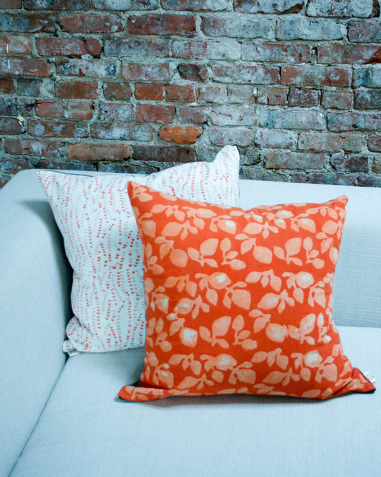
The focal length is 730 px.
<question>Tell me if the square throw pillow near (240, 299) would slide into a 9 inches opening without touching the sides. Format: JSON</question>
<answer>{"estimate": false}</answer>
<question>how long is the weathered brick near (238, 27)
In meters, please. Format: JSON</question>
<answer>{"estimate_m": 0.197}</answer>
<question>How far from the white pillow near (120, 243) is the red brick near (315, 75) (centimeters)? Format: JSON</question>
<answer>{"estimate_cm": 76.2}</answer>
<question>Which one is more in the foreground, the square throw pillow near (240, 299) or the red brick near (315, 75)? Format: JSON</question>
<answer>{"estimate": "square throw pillow"}</answer>
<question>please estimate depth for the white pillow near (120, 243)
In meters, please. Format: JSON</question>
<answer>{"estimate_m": 1.706}</answer>
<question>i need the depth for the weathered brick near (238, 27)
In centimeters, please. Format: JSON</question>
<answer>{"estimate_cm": 198.7}</answer>
